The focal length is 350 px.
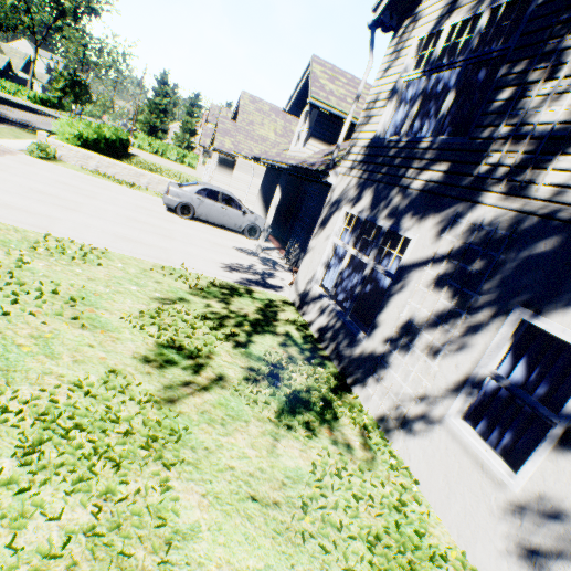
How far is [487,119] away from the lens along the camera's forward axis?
5.12 meters

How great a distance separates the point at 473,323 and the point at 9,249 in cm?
775

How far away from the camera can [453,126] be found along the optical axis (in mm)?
6215

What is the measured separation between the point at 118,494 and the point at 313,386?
136 inches

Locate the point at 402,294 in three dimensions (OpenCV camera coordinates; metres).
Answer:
(1.87, 0.15, 5.75)

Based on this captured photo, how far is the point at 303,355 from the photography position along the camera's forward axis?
690cm

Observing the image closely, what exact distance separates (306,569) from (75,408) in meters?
2.76

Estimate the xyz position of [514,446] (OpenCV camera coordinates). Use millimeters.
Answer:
(2566, 1822, 4011)

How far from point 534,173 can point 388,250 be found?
2790 millimetres

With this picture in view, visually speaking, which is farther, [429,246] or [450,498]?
[429,246]

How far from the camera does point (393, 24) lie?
830 centimetres

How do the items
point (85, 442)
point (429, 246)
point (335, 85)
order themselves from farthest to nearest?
point (335, 85) → point (429, 246) → point (85, 442)

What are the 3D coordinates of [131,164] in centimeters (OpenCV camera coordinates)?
(-1177, -923, 2696)

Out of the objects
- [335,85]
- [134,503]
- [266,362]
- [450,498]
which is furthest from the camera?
[335,85]

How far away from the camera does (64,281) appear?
6128mm

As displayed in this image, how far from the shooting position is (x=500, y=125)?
4.84 meters

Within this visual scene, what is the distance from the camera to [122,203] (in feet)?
43.7

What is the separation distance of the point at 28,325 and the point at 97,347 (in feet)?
3.13

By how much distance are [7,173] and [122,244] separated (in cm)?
598

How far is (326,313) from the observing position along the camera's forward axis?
7.84m

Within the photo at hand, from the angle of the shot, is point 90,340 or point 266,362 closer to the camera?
point 90,340

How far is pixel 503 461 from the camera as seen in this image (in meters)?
3.87

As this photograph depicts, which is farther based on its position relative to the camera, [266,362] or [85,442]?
[266,362]
